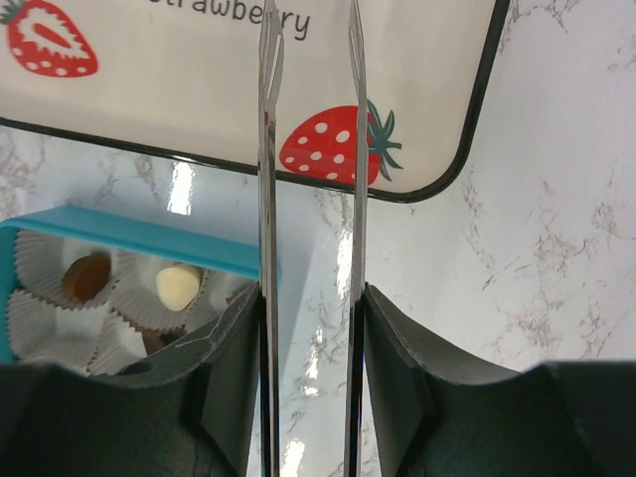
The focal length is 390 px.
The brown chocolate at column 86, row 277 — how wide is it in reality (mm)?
~27 mm.
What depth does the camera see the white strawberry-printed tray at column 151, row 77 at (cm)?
~26.6 cm.
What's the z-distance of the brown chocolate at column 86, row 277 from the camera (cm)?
~27.5 cm.
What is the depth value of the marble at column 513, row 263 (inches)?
~12.0 in.
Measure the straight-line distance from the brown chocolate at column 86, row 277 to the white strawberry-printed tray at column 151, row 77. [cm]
~14.8 cm.
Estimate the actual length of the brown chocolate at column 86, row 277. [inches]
~1.5 in.
